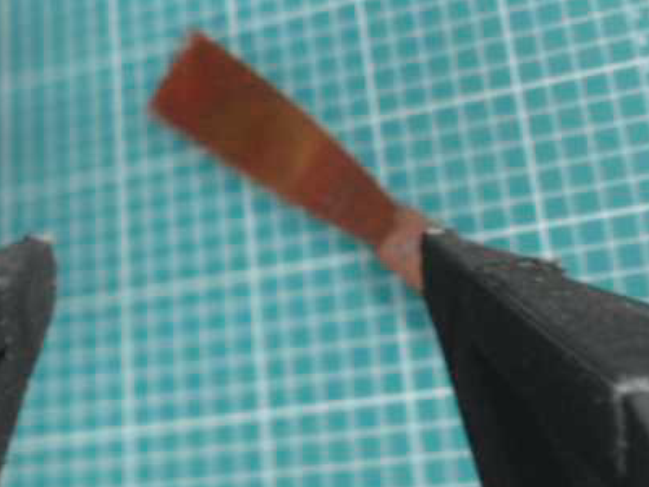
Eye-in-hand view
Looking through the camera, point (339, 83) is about 37.7 centimetres away.
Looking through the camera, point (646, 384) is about 8.7 centimetres away.
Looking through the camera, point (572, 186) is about 34.5 centimetres away.
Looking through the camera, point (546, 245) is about 34.3 centimetres away.
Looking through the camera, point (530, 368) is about 10.9 centimetres away.
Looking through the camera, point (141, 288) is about 37.9 centimetres away.
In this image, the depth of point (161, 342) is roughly 37.2 centimetres.
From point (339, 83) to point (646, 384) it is 29.9 centimetres.
